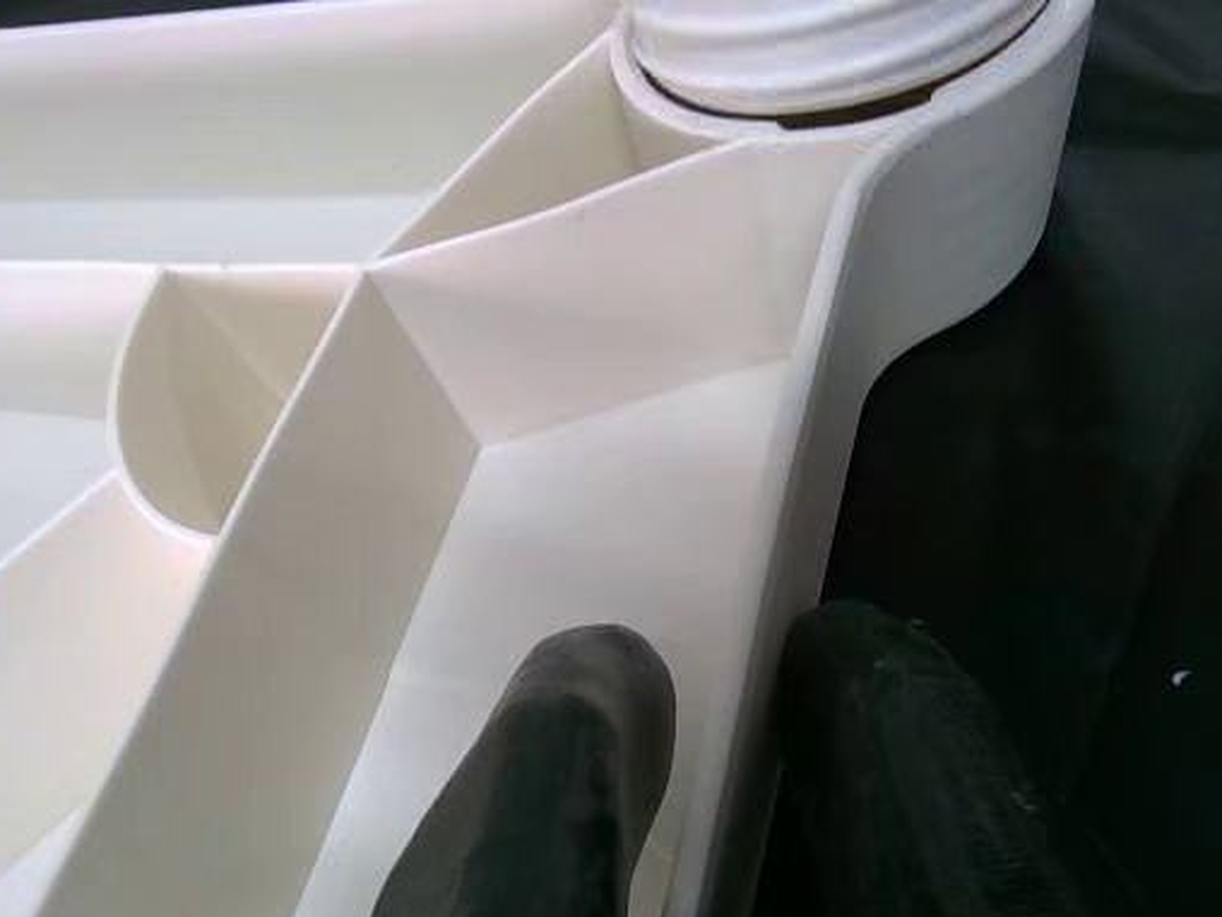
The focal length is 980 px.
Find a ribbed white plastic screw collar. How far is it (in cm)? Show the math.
Location: (749, 58)
Edge pixels: (638, 58), (982, 58)
Size in the image = 982 - 638 = 344 px
True size ≈ 4.7 cm
Depth = focal length × true size / size in the image = 980 × 4.7 / 344 = 13.4 cm
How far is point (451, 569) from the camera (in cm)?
15.1
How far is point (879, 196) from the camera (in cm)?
11.7
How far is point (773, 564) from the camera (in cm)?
9.1
